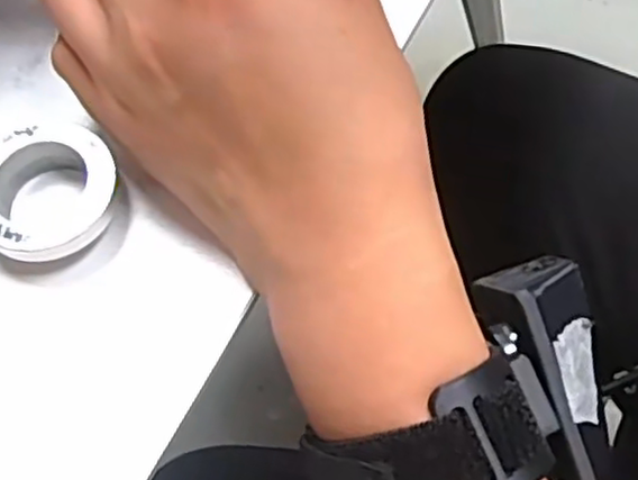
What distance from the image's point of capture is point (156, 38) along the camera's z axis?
0.21 metres

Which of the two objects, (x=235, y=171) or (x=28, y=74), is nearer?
(x=235, y=171)

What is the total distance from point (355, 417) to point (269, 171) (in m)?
0.07

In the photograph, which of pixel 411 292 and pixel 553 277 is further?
pixel 553 277

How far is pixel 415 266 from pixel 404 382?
1.23 inches

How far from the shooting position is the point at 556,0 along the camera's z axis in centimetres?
124.0

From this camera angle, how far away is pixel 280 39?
20.8 cm

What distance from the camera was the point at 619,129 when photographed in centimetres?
52.5

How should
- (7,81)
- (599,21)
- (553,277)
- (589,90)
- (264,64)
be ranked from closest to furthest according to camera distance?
(264,64) < (553,277) < (7,81) < (589,90) < (599,21)

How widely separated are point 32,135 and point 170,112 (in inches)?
2.64

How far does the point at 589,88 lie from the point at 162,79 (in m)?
0.40

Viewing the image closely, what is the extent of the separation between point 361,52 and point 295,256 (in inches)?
2.34

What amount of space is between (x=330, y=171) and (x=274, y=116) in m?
0.02

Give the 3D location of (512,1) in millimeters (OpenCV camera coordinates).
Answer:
(303, -372, 1238)

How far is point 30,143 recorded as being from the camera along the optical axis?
10.28 inches

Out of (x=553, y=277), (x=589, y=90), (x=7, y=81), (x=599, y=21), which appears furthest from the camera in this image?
(x=599, y=21)

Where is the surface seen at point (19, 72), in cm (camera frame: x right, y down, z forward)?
(-11.5, -6.4, 29.7)

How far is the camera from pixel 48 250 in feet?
0.81

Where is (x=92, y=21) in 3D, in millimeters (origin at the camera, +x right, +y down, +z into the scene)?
(-68, -66, 234)

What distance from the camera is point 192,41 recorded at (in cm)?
21.0

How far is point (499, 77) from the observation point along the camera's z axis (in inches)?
22.04

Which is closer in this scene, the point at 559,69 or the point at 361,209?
the point at 361,209

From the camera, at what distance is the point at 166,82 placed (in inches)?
8.61
